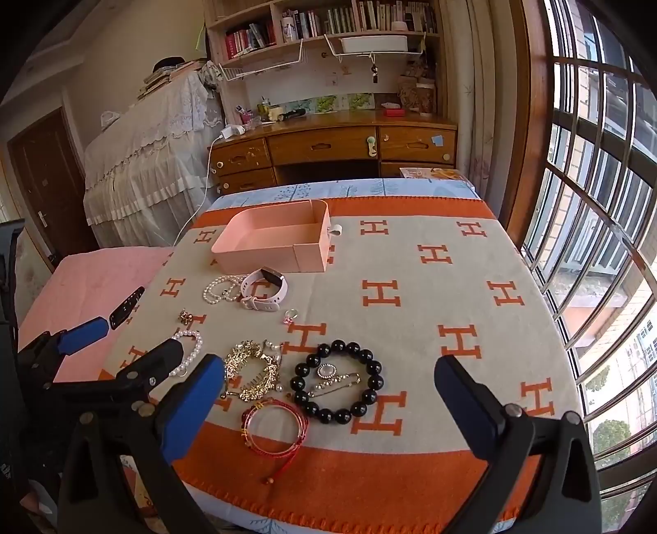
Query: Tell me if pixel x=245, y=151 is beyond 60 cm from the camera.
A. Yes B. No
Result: A. Yes
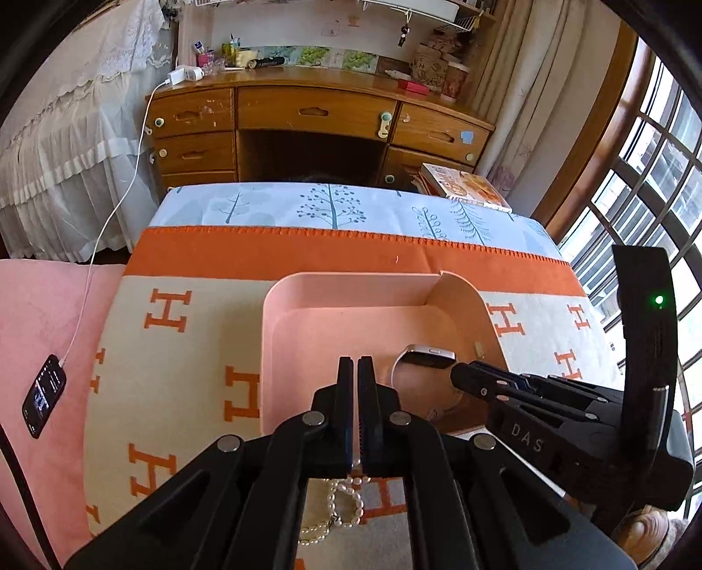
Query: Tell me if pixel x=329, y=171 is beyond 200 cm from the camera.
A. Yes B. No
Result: B. No
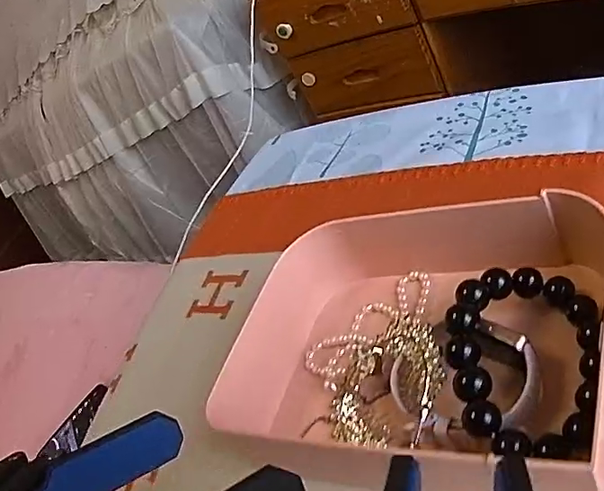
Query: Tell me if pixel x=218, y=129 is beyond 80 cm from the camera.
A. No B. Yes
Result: B. Yes
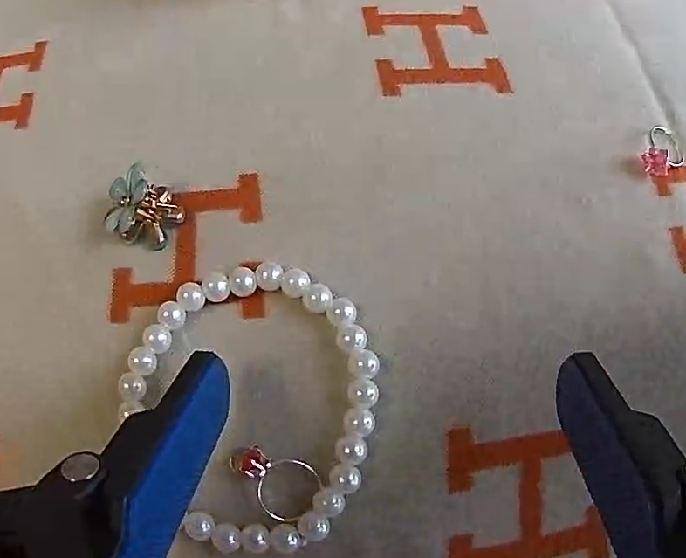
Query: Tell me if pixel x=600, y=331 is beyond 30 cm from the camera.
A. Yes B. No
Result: B. No
